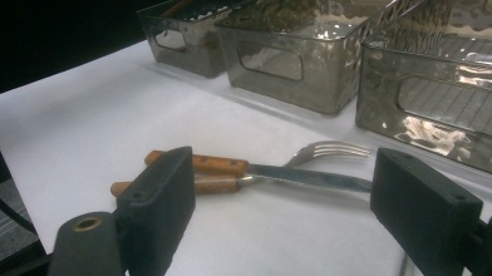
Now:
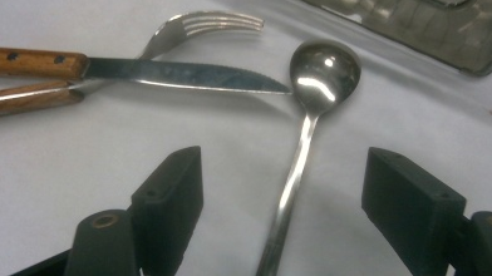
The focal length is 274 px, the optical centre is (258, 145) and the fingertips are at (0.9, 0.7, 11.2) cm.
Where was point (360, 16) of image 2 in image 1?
[444, 151]
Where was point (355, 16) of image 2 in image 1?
[439, 150]
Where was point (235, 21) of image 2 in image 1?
[350, 149]
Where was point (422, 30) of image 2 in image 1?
out of view
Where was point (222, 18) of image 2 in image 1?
[342, 146]
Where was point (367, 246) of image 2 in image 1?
out of view
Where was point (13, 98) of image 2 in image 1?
[202, 183]
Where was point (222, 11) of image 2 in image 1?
[342, 142]
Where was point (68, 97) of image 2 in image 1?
[234, 186]
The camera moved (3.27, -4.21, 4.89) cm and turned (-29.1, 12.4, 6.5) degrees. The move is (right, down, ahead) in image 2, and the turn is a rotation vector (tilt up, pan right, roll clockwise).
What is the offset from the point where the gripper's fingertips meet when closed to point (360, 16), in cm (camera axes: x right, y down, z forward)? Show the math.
Same point in image 1: (444, 151)
Lens distortion: small
With the camera's turn undone = (444, 151) rotated by (29.1, -12.4, -6.5) degrees = (377, -11)
Disparity in y = -11 - 16 = -27 px
Pixels from centre = -11 - 145 = -156 px
Depth = (focal length · move down - pixels from centre · move ahead) / disparity = (274 · (-4.21) - (-156) · 4.89) / (-27) = (-1153.54 - (-762.84)) / (-27) = -390.7 / (-27) = 14.5 cm
Right of the camera = (x - centre x) · depth / focal length = (360 - 258) · 14.5 / 274 = 5.4 cm
Down from the camera = (y - centre y) · depth / focal length = (16 - 145) · 14.5 / 274 = -6.8 cm
From the fingertips = (right, down, depth) - fingertips = (5.4, -6.8, 14.5) - (0.9, 0.7, 11.2) = (4.5, -7.5, 3.3) cm
Between the fingers? no
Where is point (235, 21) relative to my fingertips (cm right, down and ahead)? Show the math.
Same point in image 1: (350, 149)
Lens distortion: small
With the camera's turn undone = (350, 149) rotated by (29.1, -12.4, -6.5) degrees = (286, -7)
Disparity in x = 286 - 235 = 51 px
Pixels from centre = 286 - 258 = 28 px
Depth = (focal length · move right - pixels from centre · move ahead) / disparity = (274 · 3.27 - 28 · 4.89) / 51 = (895.98 - 136.92) / 51 = 759.06 / 51 = 14.9 cm
Right of the camera = (x - centre x) · depth / focal length = (235 - 258) · 14.9 / 274 = -1.3 cm
Down from the camera = (y - centre y) · depth / focal length = (21 - 145) · 14.9 / 274 = -6.7 cm
From the fingertips = (right, down, depth) - fingertips = (-1.3, -6.7, 14.9) - (0.9, 0.7, 11.2) = (-2.2, -7.4, 3.7) cm
Between the fingers? no
